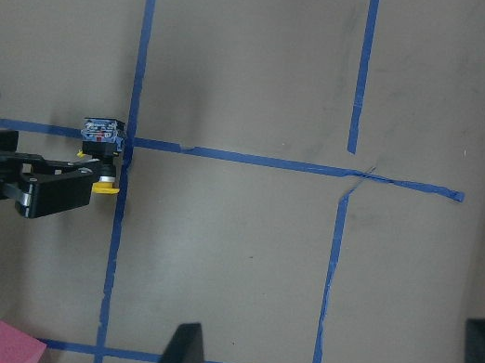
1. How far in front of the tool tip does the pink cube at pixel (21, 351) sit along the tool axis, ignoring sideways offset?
10.6 inches
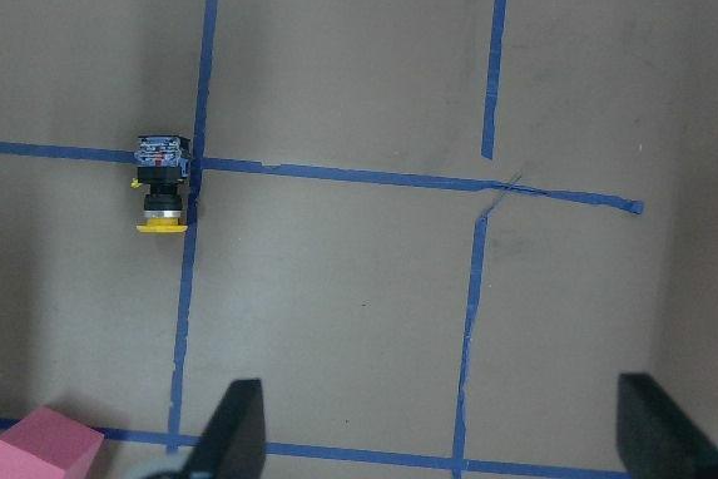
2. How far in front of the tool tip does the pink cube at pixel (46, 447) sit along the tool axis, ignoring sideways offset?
10.5 inches
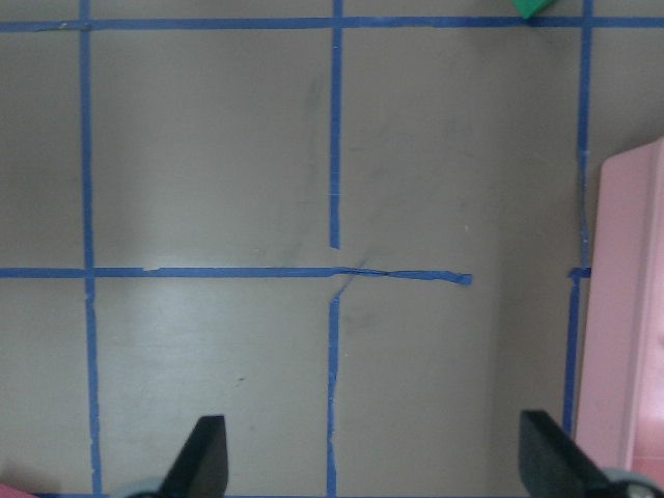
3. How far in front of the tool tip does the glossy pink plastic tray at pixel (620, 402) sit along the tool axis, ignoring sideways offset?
9.3 inches
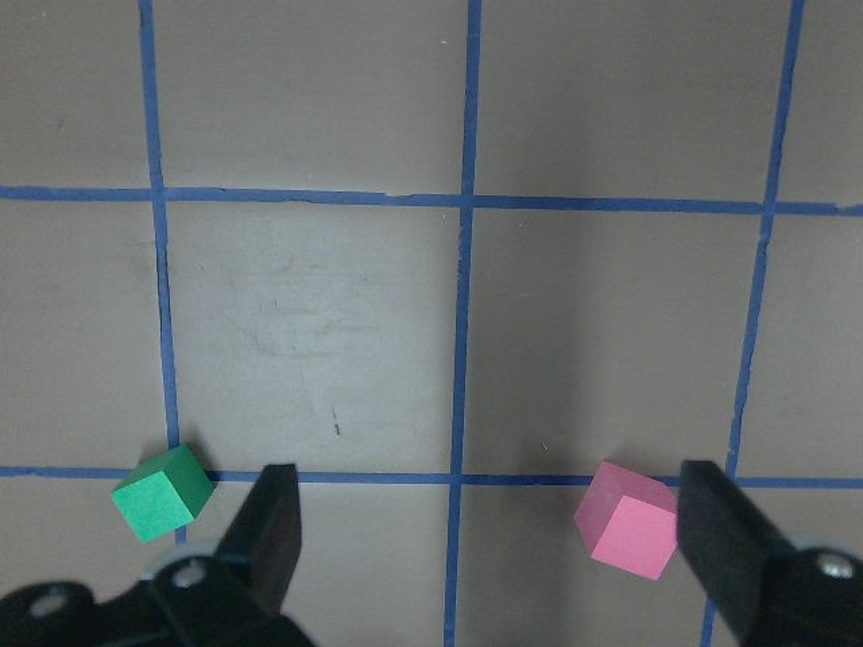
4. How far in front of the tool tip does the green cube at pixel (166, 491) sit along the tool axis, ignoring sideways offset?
11.8 inches
